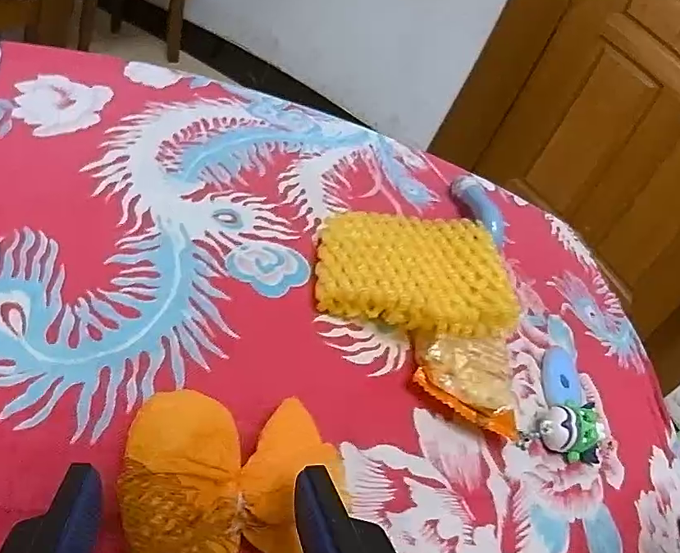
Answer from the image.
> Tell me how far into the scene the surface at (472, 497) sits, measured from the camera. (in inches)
About 7.0 inches
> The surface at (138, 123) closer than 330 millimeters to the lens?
Yes
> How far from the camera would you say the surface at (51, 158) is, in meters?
About 0.206 meters
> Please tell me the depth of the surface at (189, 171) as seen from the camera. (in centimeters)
About 24.0 centimeters
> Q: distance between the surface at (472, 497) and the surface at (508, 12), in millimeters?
About 1280 millimeters
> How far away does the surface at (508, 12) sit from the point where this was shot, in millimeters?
About 1128 millimeters
